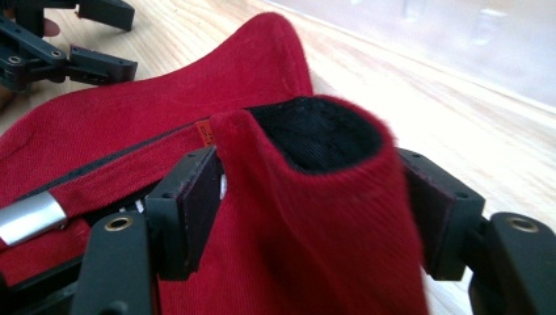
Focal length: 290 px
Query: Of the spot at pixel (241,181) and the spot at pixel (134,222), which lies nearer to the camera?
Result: the spot at pixel (134,222)
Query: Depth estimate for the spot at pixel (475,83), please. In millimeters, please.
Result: approx. 168 mm
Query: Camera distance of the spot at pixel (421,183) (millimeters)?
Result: approx. 78 mm
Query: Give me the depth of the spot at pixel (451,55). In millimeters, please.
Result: approx. 167 mm
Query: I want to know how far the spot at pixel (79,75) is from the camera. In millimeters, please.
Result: approx. 192 mm
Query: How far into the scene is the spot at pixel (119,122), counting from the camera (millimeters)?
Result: approx. 181 mm
